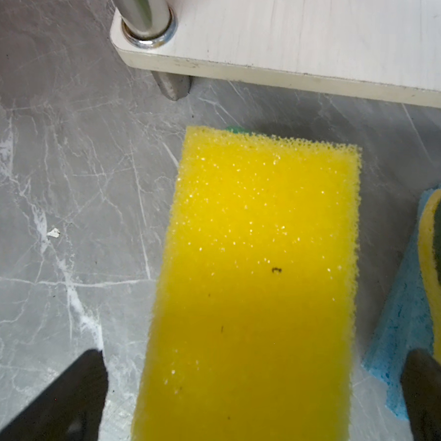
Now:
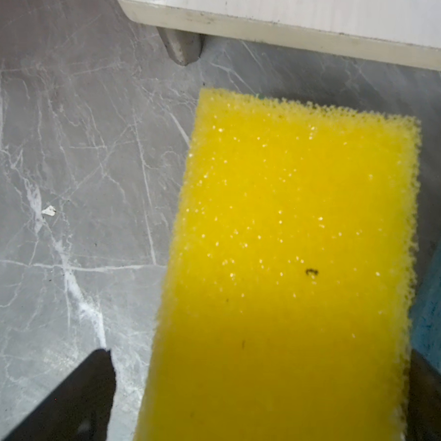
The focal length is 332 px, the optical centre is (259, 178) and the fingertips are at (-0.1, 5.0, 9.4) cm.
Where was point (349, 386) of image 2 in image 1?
[304, 360]
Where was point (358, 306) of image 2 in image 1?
[314, 296]
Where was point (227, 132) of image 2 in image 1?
[208, 160]
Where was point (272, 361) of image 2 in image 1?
[241, 342]
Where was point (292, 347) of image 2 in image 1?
[257, 331]
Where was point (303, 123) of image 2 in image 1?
[268, 152]
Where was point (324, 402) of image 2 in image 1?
[283, 374]
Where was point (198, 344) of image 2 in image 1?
[181, 330]
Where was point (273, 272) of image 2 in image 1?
[246, 271]
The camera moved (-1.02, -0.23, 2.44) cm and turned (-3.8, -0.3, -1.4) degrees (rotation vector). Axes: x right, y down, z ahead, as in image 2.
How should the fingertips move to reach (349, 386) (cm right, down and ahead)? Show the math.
In image 1: (304, 360)
Lens distortion: small
With the camera's turn undone = (304, 360) rotated by (3.8, 0.3, 1.4) degrees = (300, 333)
Parallax in y = 333 - 386 = -53 px
Pixels from centre = 333 - 178 = 155 px
Depth = (focal length * move down - pixels from centre * move ahead) / parallax = (332 * (-0.23) - 155 * 2.44) / (-53) = (-76.36 - 378.2) / (-53) = -454.56 / (-53) = 8.6 cm
Right of the camera ~ 2.4 cm
Down from the camera ~ 5.0 cm
From the fingertips = (right, down, depth) - fingertips = (2.4, 5.0, 8.6) - (-0.1, 5.0, 9.4) = (2.5, 0.0, -0.8) cm
Is that point where the fingertips would close? maybe
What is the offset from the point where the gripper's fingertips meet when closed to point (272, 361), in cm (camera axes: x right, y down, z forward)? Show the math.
In image 1: (241, 342)
Lens distortion: small
With the camera's turn undone = (241, 342) rotated by (3.8, 0.3, 1.4) degrees = (240, 315)
Parallax in y = 315 - 361 = -46 px
Pixels from centre = 315 - 178 = 137 px
Depth = (focal length * move down - pixels from centre * move ahead) / parallax = (332 * (-0.23) - 137 * 2.44) / (-46) = (-76.36 - 334.28) / (-46) = -410.64 / (-46) = 8.9 cm
Right of the camera ~ 0.3 cm
Down from the camera ~ 4.6 cm
From the fingertips = (right, down, depth) - fingertips = (0.3, 4.6, 8.9) - (-0.1, 5.0, 9.4) = (0.4, -0.4, -0.5) cm
Is that point where the fingertips would close? yes
